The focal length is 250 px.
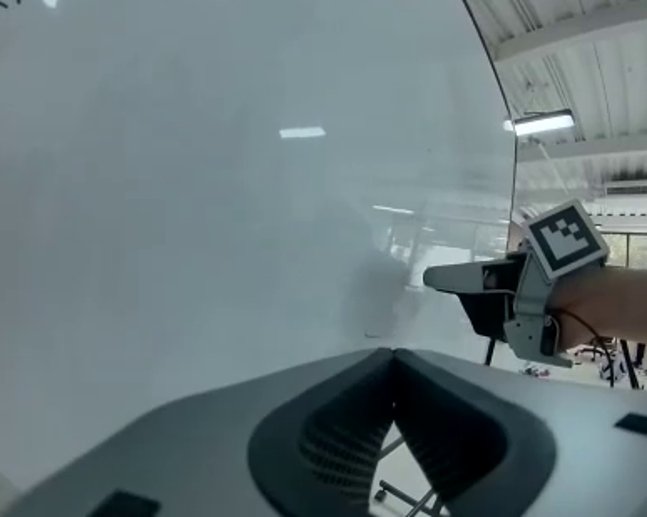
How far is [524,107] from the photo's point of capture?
1.715 m

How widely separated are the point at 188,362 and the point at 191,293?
0.046 meters

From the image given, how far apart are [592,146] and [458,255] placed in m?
3.179

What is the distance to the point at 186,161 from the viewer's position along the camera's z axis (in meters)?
0.141

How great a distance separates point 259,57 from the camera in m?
0.147

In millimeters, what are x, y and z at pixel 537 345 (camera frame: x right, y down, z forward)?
(183, 87, 170)

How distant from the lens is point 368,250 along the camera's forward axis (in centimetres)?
25.5

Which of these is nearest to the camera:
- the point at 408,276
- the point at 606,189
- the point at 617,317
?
the point at 617,317

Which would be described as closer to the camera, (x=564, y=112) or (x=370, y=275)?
(x=370, y=275)

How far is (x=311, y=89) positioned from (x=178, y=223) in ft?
0.454

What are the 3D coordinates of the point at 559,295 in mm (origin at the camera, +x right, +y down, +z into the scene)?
(201, 42, 160)

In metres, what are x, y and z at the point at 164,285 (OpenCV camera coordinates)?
(-0.094, 0.018, 0.147)

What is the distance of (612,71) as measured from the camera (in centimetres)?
76.4

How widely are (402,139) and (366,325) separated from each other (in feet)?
0.707

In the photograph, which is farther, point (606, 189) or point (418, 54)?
point (606, 189)

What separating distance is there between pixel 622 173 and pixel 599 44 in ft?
8.008

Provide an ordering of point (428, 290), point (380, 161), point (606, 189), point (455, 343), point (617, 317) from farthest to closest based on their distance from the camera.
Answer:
point (606, 189) → point (455, 343) → point (428, 290) → point (380, 161) → point (617, 317)

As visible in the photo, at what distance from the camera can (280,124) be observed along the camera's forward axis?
0.558ft

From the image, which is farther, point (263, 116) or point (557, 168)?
point (557, 168)

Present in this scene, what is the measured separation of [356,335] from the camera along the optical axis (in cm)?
26.5

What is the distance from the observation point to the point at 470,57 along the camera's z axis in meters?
0.356

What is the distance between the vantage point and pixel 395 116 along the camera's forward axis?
24.4 centimetres

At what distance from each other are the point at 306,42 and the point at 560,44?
204.2 cm
